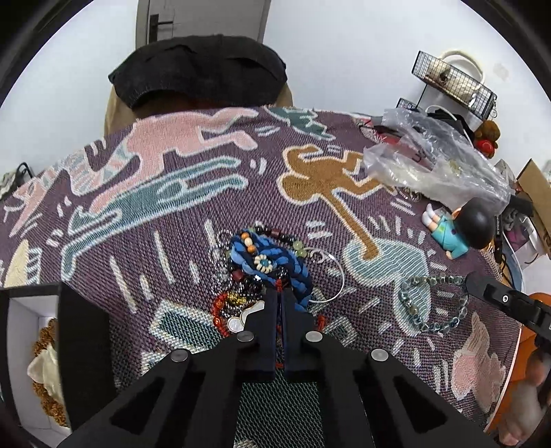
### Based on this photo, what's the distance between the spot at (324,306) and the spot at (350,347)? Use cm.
Close to 3.9 cm.

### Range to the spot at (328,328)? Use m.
Approximately 0.147 m.

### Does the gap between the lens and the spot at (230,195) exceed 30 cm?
No

